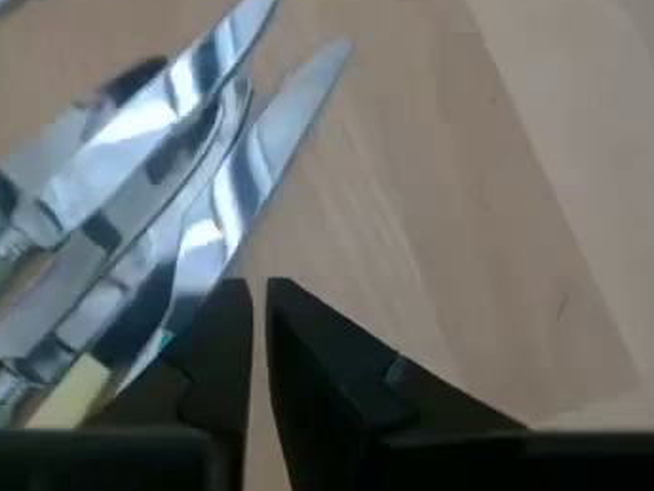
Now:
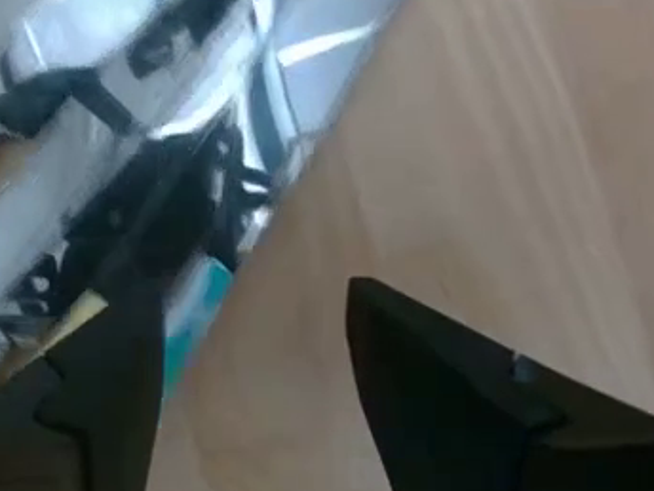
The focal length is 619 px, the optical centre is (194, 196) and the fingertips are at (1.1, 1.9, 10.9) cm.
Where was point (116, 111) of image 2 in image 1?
[110, 233]
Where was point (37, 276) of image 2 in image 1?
[52, 342]
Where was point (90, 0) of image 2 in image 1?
[96, 166]
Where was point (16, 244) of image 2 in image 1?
[42, 318]
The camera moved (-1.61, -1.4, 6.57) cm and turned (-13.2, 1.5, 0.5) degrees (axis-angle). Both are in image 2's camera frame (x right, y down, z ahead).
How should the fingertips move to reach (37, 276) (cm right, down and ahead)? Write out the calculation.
In image 1: (52, 342)
Lens distortion: small
Without the rotation = (52, 342) rotated by (13.2, -1.5, -0.5) degrees = (40, 198)
Shift in y = 198 - 276 = -78 px
Pixels from centre = 198 - 196 = 2 px
Depth = (focal length * move down - pixels from centre * move ahead) / shift = (619 * (-1.4) - 2 * 6.57) / (-78) = (-866.6 - 13.14) / (-78) = -879.74 / (-78) = 11.3 cm
Right of the camera = (x - centre x) * depth / focal length = (37 - 194) * 11.3 / 619 = -2.9 cm
Down from the camera = (y - centre y) * depth / focal length = (276 - 196) * 11.3 / 619 = 1.5 cm
Offset = (right, down, depth) - fingertips = (-2.9, 1.5, 11.3) - (1.1, 1.9, 10.9) = (-4.0, -0.4, 0.4) cm
Between the fingers? maybe
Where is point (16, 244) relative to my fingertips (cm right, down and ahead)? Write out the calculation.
In image 1: (42, 318)
Lens distortion: small
Without the rotation = (42, 318) rotated by (13.2, -1.5, -0.5) degrees = (28, 176)
Shift in y = 176 - 244 = -68 px
Pixels from centre = 176 - 196 = -20 px
Depth = (focal length * move down - pixels from centre * move ahead) / shift = (619 * (-1.4) - (-20) * 6.57) / (-68) = (-866.6 - (-131.4)) / (-68) = -735.2 / (-68) = 10.8 cm
Right of the camera = (x - centre x) * depth / focal length = (16 - 194) * 10.8 / 619 = -3.1 cm
Down from the camera = (y - centre y) * depth / focal length = (244 - 196) * 10.8 / 619 = 0.8 cm
Offset = (right, down, depth) - fingertips = (-3.1, 0.8, 10.8) - (1.1, 1.9, 10.9) = (-4.2, -1.1, -0.1) cm
Between the fingers? maybe
